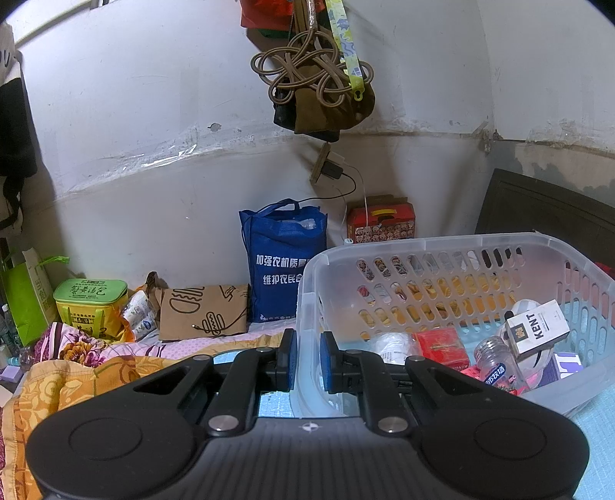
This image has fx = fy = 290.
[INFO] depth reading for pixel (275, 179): 34.9 inches
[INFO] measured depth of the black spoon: No black spoon in this image
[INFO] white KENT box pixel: (536, 327)
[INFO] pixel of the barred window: Not in the image
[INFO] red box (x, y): (381, 225)
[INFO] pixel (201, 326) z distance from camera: 34.1 inches
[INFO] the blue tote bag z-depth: 33.3 inches
